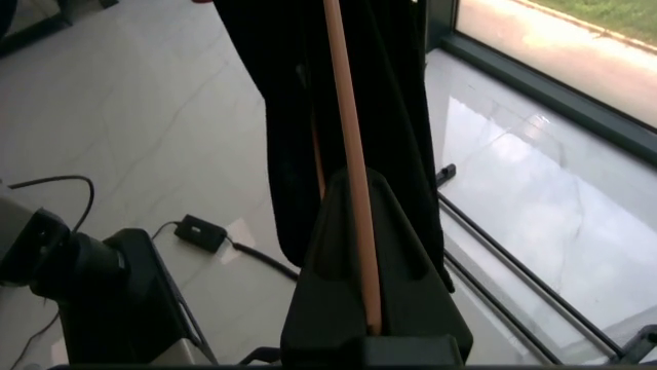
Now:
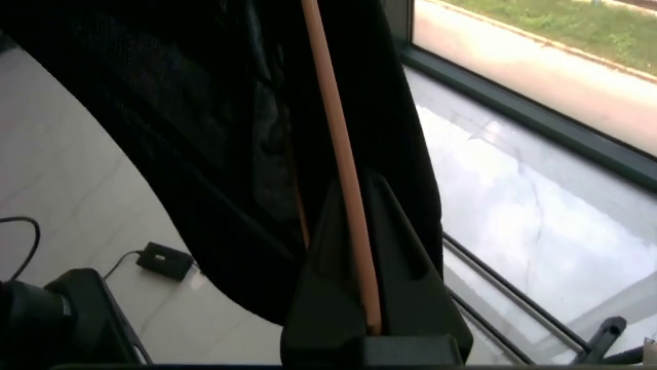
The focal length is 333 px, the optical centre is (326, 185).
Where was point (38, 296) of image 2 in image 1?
[98, 249]
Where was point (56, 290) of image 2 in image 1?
[113, 245]
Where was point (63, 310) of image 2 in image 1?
[118, 264]
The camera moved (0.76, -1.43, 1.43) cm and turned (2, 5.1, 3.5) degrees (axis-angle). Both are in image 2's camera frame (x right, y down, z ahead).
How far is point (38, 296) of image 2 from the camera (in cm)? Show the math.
Match in image 1: (98, 249)
Lens distortion: small
With the camera's turn undone = (98, 249) rotated by (-2, -5.1, -3.5) degrees = (54, 282)
Shift in x = 54 - 38 = 16 px
Pixels from centre = 54 - 326 = -272 px
Depth = (focal length · move right - pixels from centre · move ahead) / shift = (333 · 0.76 - (-272) · 1.43) / 16 = (253.08 - (-388.96)) / 16 = 642.04 / 16 = 40.1 cm
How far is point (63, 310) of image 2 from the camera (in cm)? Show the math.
Match in image 1: (118, 264)
Lens distortion: small
With the camera's turn undone = (118, 264) rotated by (-2, -5.1, -3.5) degrees = (78, 296)
Shift in x = 78 - 63 = 15 px
Pixels from centre = 78 - 326 = -248 px
Depth = (focal length · move right - pixels from centre · move ahead) / shift = (333 · 0.76 - (-248) · 1.43) / 15 = (253.08 - (-354.64)) / 15 = 607.72 / 15 = 40.5 cm
